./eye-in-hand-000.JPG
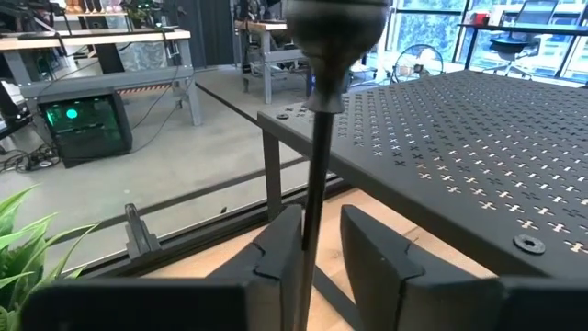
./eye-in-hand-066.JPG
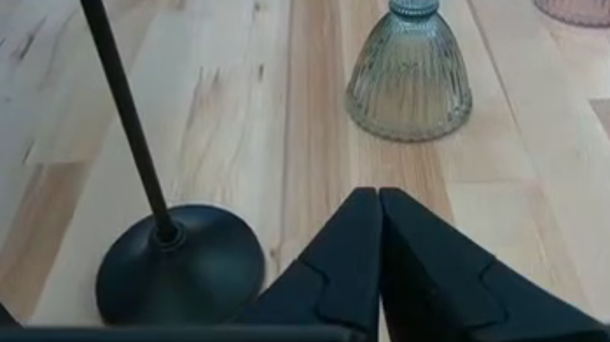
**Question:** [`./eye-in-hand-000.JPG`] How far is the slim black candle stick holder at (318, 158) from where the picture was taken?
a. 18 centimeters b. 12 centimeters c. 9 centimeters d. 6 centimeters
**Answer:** c

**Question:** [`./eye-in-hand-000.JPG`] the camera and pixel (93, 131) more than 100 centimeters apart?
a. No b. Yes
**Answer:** b

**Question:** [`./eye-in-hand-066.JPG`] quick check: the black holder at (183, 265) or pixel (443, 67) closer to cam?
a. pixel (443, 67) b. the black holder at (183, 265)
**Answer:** b

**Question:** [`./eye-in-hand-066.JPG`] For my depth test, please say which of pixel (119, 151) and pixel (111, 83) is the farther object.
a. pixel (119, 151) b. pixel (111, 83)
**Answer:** a

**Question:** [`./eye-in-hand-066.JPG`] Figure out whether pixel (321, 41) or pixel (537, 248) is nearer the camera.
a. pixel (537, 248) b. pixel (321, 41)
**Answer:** a

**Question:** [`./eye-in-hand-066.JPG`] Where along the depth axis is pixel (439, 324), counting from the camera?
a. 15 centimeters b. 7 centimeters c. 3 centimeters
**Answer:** b

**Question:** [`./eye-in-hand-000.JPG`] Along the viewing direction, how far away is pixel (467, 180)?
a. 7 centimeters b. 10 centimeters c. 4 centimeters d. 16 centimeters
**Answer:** d

